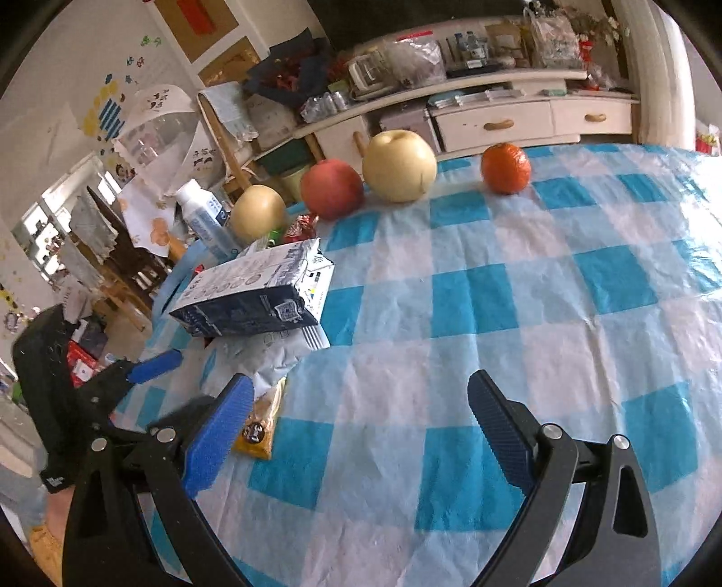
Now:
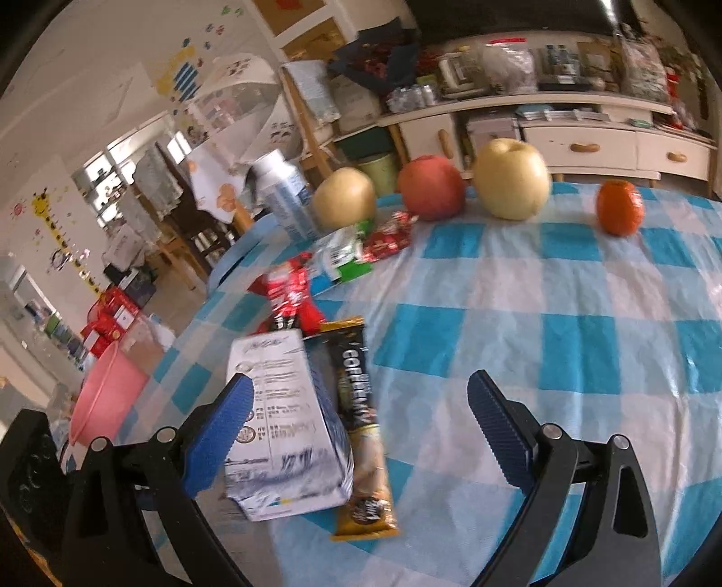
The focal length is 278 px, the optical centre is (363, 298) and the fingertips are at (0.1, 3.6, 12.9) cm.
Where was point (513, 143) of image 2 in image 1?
[397, 133]
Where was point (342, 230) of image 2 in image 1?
[257, 241]
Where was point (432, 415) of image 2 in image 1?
[343, 378]
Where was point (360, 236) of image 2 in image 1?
[270, 244]
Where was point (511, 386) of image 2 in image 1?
[408, 341]
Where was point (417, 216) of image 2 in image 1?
[318, 215]
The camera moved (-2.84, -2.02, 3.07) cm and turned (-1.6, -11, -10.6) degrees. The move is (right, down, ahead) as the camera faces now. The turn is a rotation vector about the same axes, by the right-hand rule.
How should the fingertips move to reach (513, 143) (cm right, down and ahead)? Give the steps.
Match in image 1: (397, 133)
Lens distortion: too large to triangulate
Estimated depth ≈ 20.3 cm
Right of the camera ≈ 14.1 cm
Down from the camera ≈ -14.5 cm
Offset = (right, down, depth) − fingertips = (14.1, -14.5, 20.3) − (0.1, 3.6, 12.9) = (14.0, -18.1, 7.4) cm
Between the fingers? no
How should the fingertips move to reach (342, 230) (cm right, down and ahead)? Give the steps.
Match in image 1: (257, 241)
Lens distortion: too large to triangulate
Estimated depth ≈ 30.7 cm
Right of the camera ≈ -2.4 cm
Down from the camera ≈ -7.7 cm
Offset = (right, down, depth) − fingertips = (-2.4, -7.7, 30.7) − (0.1, 3.6, 12.9) = (-2.5, -11.3, 17.8) cm
Between the fingers? no
